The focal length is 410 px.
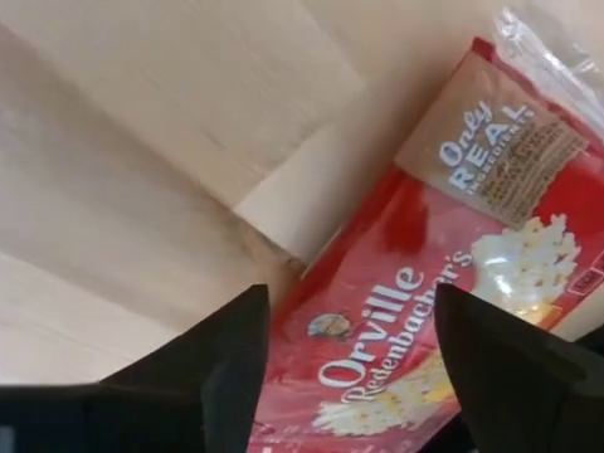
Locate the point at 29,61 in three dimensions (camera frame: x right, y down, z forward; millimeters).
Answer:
(-50, -30, 76)

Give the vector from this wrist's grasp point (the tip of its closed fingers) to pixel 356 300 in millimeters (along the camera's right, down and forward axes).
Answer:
(0, 1, 1)

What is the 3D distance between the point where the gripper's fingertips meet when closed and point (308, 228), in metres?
0.023

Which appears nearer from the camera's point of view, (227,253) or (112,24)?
(112,24)

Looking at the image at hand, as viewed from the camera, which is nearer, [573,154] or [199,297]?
[573,154]

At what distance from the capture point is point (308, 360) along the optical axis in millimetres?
119

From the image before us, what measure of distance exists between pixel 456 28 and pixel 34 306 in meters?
0.127

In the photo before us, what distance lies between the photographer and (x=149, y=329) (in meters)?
0.126

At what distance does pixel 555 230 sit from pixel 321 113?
2.87 inches

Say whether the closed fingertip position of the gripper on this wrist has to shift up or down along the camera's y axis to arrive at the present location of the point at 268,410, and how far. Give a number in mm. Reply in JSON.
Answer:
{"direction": "down", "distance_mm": 38}

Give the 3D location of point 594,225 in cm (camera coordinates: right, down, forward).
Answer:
(8.3, 0.0, 11.1)

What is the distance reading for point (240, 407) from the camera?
0.255ft

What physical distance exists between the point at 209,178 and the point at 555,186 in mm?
87

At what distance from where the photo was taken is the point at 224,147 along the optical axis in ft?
0.305

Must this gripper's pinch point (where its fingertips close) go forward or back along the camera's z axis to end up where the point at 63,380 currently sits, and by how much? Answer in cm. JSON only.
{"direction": "forward", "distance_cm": 2.5}

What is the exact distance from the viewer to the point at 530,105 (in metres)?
0.089

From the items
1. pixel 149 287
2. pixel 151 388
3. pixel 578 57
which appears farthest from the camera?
pixel 149 287

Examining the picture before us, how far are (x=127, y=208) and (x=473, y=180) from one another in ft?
0.274

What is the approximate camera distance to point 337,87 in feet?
0.291

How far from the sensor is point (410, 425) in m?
0.156

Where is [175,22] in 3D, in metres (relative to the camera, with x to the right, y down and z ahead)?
(-0.023, -0.038, 0.075)

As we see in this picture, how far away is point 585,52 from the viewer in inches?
3.58

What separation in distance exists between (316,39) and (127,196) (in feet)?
0.183

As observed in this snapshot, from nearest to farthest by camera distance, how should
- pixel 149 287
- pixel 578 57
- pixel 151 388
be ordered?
1. pixel 151 388
2. pixel 578 57
3. pixel 149 287

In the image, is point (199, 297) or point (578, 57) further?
point (199, 297)

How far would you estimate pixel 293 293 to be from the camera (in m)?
0.112
